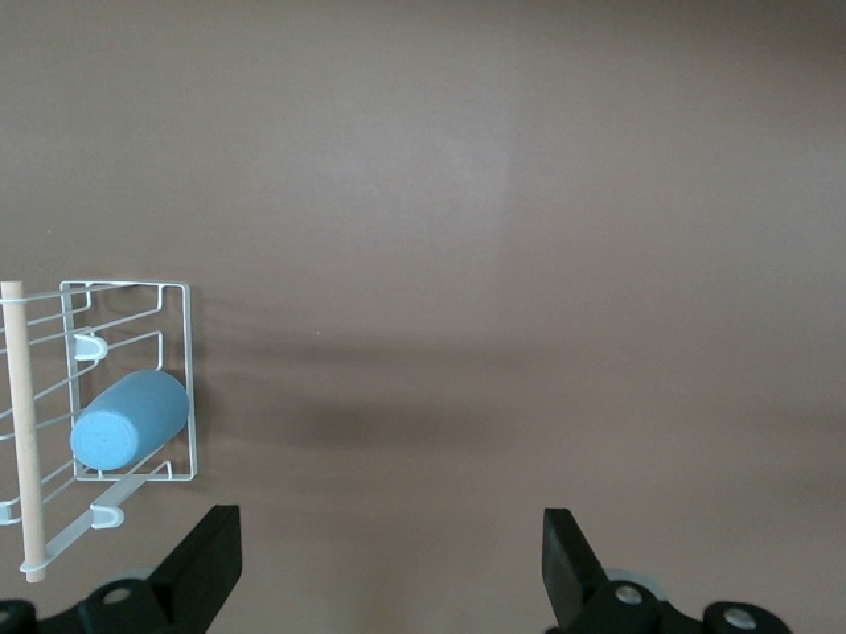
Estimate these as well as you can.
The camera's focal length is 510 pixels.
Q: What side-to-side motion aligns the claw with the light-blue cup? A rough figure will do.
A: Probably 0.26 metres to the left.
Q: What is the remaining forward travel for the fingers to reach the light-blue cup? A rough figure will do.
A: Approximately 0.31 metres.
